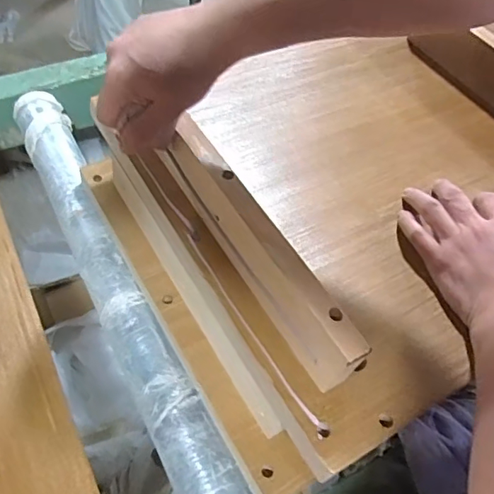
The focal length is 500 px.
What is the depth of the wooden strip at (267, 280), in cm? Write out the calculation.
Opposite edges: (176, 133), (350, 375)
Physical span ≈ 22.4 cm
Span in pixels = sqrt((350 - 176)^2 + (375 - 133)^2) = 298 px
Distance from the camera = focal length * physical span / span in pixels = 500 * 22.4 / 298 = 37.6 cm
